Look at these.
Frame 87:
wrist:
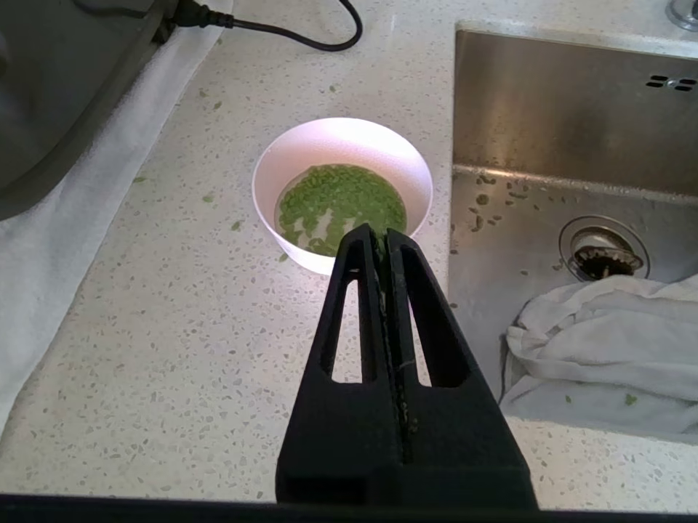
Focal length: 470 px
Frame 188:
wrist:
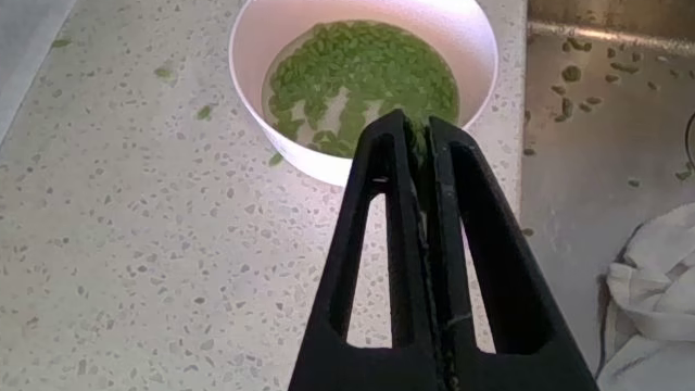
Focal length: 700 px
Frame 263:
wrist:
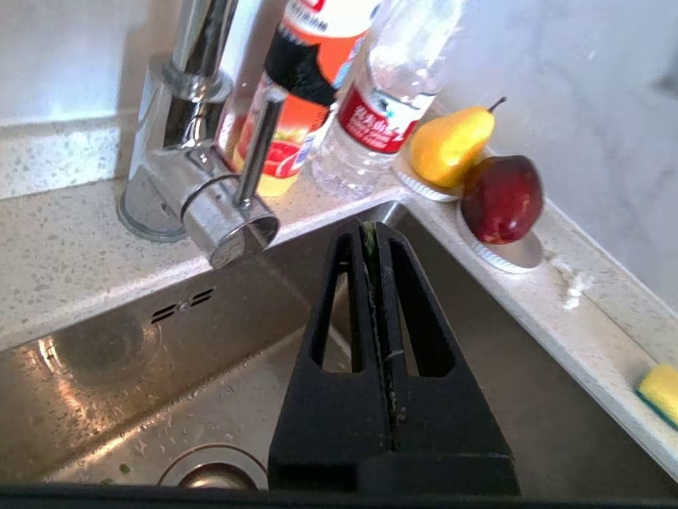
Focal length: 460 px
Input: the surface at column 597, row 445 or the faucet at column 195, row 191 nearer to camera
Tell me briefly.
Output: Closer: the faucet at column 195, row 191
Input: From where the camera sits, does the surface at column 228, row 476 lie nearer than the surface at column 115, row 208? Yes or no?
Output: no
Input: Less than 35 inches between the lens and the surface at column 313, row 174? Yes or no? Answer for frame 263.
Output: yes
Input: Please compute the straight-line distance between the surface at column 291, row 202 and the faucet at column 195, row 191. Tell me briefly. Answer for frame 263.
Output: Best guess: 5.9 inches.
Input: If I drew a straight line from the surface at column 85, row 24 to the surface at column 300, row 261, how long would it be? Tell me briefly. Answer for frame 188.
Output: Close to 7.2 inches.
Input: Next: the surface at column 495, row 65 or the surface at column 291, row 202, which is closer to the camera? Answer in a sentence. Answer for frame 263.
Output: The surface at column 291, row 202 is closer.
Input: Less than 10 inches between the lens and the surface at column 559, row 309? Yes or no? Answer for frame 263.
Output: no
